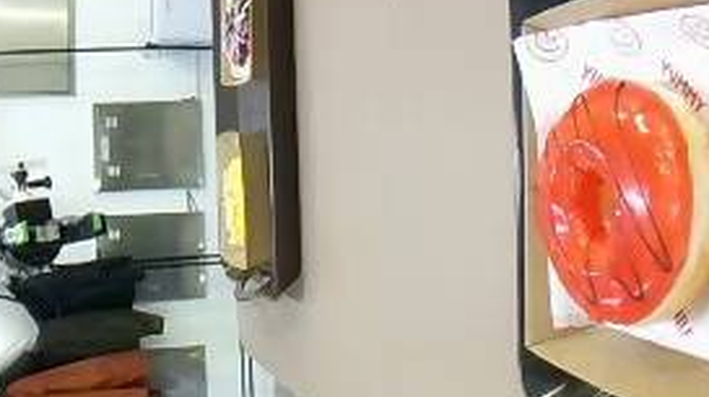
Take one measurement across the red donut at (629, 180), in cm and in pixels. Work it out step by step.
Physical size ≈ 8.6 cm
Edges: (631, 84), (631, 323)
Size in the image = 323 - 84 = 239 px
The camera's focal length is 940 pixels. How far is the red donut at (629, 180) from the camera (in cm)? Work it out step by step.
Distance = focal length * physical size / size in the image = 940 * 8.6 / 239 = 33.8 cm
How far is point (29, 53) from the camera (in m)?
3.757
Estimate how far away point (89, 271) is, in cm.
402.3
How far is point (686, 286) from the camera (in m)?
0.305
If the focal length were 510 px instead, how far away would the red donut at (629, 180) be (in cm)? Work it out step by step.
Distance = focal length * physical size / size in the image = 510 * 8.6 / 239 = 18.4 cm
